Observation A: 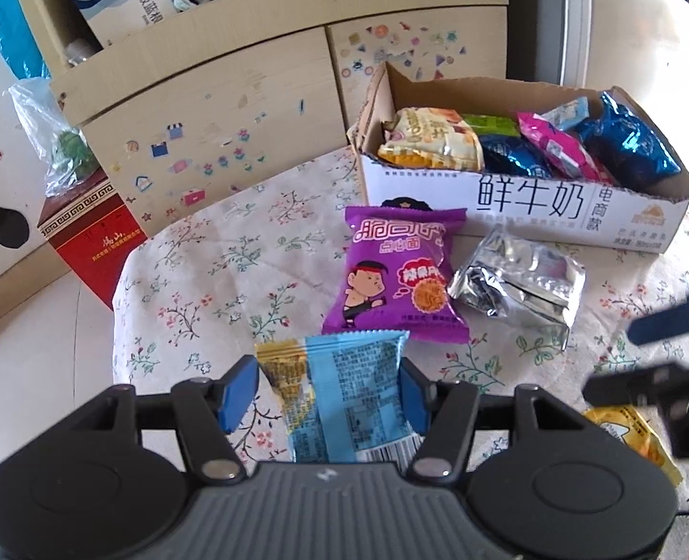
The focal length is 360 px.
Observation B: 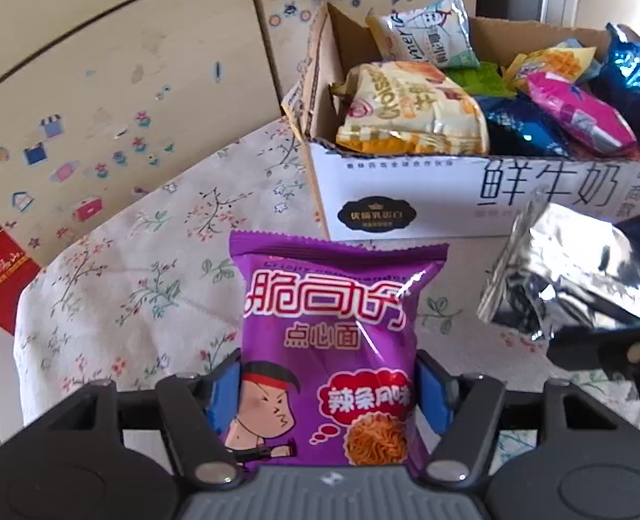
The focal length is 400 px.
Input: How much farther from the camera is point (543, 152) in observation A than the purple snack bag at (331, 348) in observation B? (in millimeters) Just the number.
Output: 100
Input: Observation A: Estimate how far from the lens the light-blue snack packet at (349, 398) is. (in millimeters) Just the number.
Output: 133
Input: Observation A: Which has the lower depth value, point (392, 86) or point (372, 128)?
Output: point (372, 128)
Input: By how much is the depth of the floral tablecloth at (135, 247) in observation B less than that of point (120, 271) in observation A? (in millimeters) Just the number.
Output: 300
